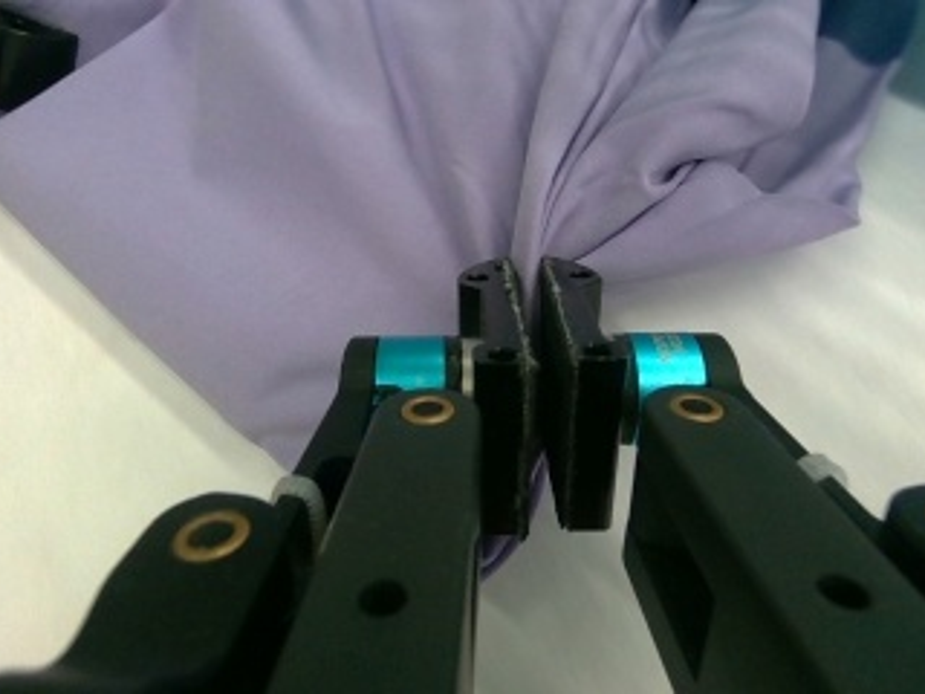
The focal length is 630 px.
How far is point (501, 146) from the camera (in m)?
0.118
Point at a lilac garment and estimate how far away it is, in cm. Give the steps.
Pixel: (287, 154)
Edge pixels: (33, 231), (831, 231)
Apparent size = 831 − 33 = 798 px
True size ≈ 16.8 cm
Depth = focal length × true size ÷ apparent size = 630 × 16.8 ÷ 798 = 13.3 cm
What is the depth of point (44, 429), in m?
0.127
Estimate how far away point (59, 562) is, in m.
0.113
